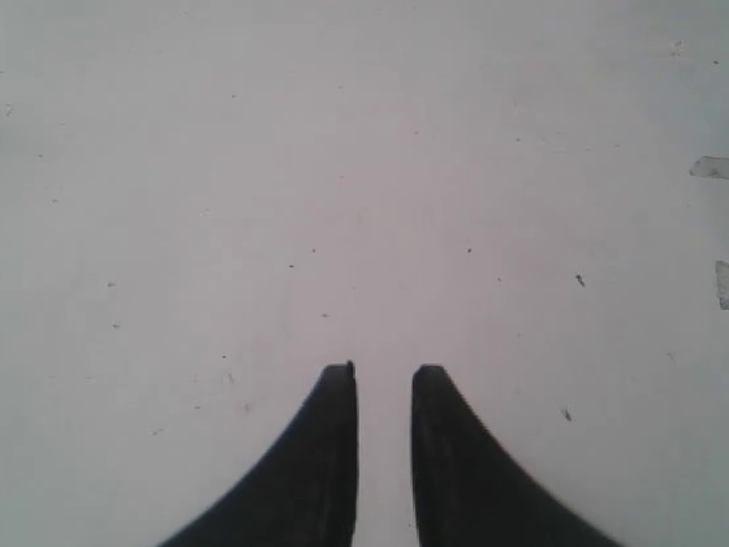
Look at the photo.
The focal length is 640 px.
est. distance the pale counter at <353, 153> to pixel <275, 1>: 234 millimetres
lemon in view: NO
